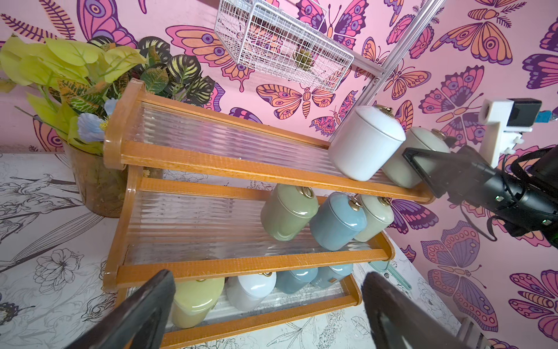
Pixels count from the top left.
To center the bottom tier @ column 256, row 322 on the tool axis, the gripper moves 25 mm left and 303 mm down.
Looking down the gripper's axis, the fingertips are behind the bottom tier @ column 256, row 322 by 139 mm.
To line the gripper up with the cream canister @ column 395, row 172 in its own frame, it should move 216 mm right and 65 mm down.
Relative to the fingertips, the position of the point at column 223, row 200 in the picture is higher.
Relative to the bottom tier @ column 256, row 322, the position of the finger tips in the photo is higher.
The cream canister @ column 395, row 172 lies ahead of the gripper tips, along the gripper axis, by 236 mm.
